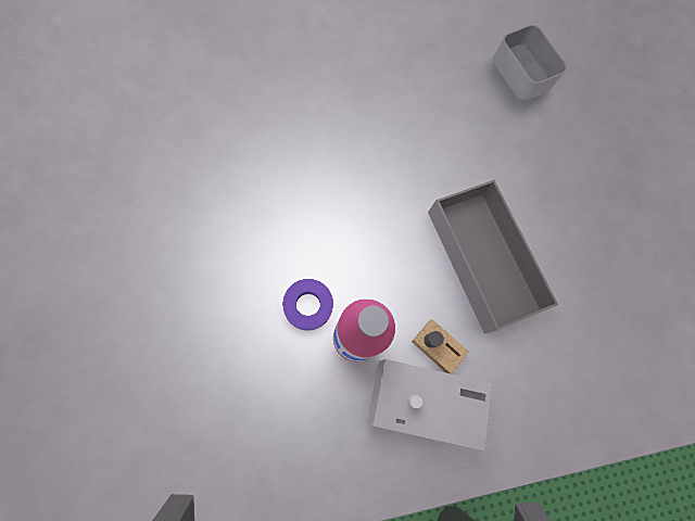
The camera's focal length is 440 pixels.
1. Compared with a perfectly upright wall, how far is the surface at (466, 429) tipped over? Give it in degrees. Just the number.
90
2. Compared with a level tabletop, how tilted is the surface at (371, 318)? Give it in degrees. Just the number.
0
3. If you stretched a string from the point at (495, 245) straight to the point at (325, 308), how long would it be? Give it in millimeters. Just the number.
268
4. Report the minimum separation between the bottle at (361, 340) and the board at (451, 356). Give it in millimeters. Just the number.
43
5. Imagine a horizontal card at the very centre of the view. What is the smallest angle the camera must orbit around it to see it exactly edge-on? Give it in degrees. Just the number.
74
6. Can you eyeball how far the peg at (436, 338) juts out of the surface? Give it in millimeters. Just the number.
26
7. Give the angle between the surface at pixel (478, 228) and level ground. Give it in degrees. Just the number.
0
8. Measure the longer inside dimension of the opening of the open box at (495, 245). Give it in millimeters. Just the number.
186
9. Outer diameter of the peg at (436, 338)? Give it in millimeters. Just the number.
19
